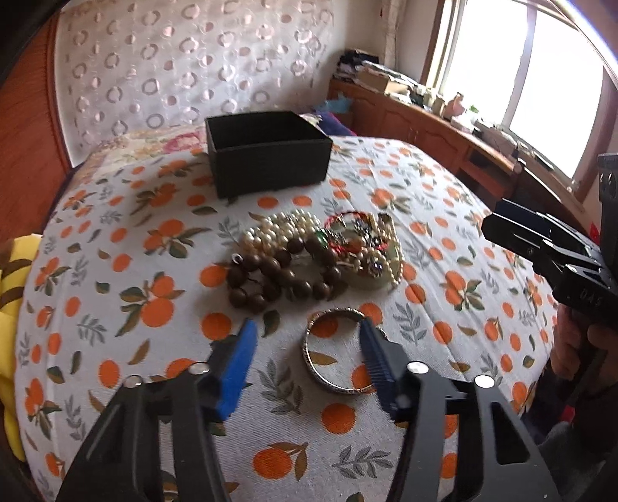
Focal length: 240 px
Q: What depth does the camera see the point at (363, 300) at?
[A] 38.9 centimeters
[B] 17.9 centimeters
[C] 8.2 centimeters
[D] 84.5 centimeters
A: [B]
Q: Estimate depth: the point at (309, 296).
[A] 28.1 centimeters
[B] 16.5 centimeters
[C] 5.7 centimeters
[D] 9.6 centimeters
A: [B]
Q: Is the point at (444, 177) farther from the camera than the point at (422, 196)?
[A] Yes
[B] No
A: [A]
